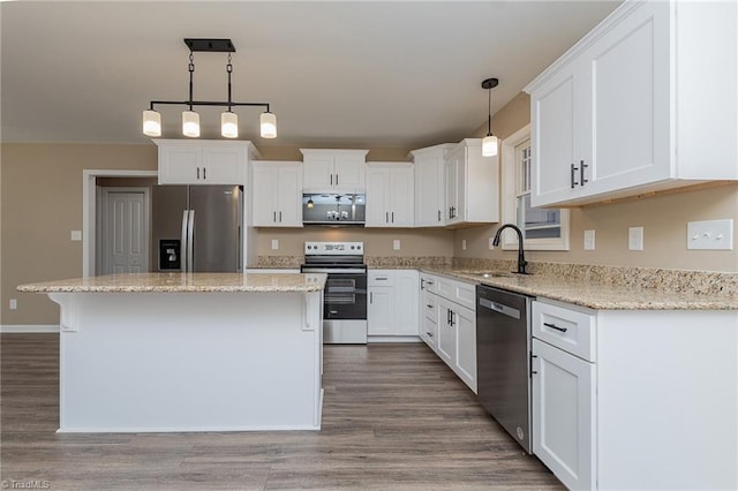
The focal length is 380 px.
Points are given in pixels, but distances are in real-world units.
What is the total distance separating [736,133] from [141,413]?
10.2ft

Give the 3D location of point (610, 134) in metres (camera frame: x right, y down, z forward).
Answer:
(1.09, -0.50, 1.70)

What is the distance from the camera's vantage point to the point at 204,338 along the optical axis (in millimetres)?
2205

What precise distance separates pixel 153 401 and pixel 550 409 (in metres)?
2.13

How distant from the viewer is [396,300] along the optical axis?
14.1ft

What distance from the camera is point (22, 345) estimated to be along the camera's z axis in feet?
13.1

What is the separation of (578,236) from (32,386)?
407cm

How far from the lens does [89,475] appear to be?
1.77 m

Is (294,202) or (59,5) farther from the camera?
(294,202)

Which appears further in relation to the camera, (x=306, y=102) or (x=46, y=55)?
(x=306, y=102)

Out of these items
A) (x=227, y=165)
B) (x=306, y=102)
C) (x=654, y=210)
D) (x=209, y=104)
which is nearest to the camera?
(x=654, y=210)

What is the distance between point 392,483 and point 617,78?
6.75ft

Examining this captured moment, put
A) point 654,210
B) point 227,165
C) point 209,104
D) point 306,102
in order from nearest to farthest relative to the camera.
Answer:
point 654,210, point 209,104, point 306,102, point 227,165

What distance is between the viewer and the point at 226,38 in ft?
7.79

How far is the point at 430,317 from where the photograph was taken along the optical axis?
3.85m

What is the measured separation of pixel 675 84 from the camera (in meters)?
1.38

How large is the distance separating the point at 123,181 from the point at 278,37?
4.82 metres

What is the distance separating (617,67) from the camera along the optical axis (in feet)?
5.38

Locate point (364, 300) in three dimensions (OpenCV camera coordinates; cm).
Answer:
(-4, 61, 421)

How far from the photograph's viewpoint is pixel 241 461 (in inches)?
74.2

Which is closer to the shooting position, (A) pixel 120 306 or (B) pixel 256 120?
(A) pixel 120 306

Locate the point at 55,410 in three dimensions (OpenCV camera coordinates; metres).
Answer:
(-2.01, 1.06, 2.42)

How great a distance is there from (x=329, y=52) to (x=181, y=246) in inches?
99.3
